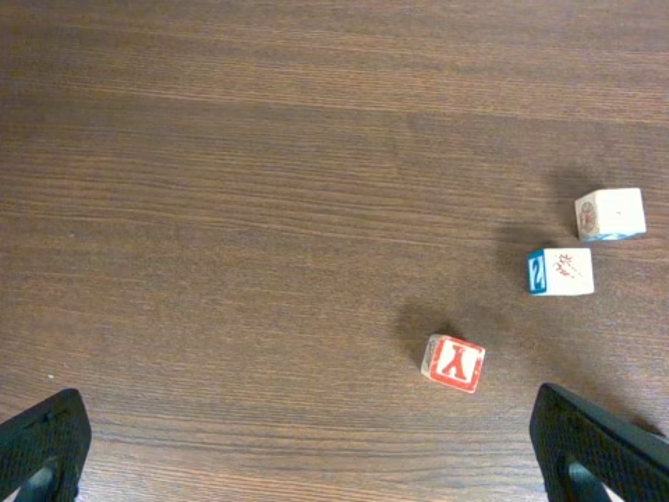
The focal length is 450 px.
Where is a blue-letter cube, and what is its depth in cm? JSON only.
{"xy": [559, 272], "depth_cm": 30.0}
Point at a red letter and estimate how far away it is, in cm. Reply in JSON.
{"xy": [453, 364], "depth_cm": 29.4}
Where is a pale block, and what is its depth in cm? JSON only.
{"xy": [608, 216], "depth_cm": 30.3}
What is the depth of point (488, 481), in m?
0.31
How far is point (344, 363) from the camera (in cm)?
32.9
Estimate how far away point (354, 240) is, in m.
0.34
